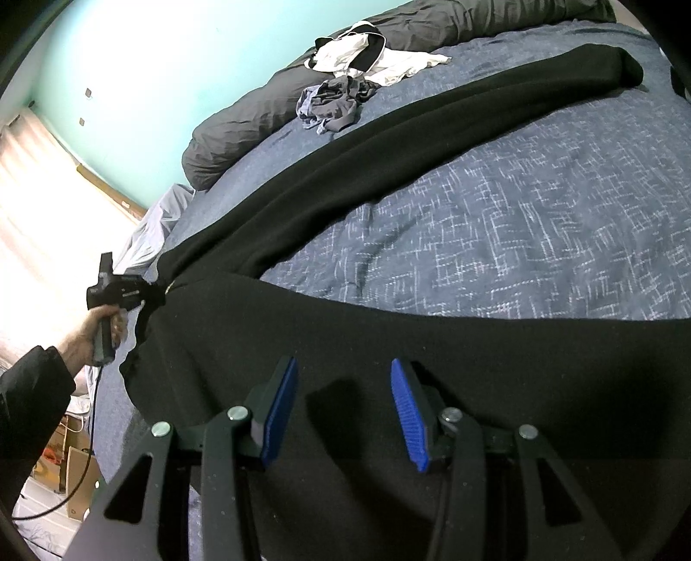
Q: Relative to the camera, is point 468,310 nearer than point 233,369?
A: Yes.
Q: Which one is closer to the lens, point 251,430 or point 365,461, in this image?
A: point 251,430
Q: If you stretched a string from point 468,310 straight to point 233,369, how long would it be in meters? Digits only.
A: 0.163
Q: So how far is point 571,323 from point 251,430 in meters? Digits only.
A: 0.137
Q: In this picture, how far from the camera is point 571,323 in meters? Digits only.
A: 0.088
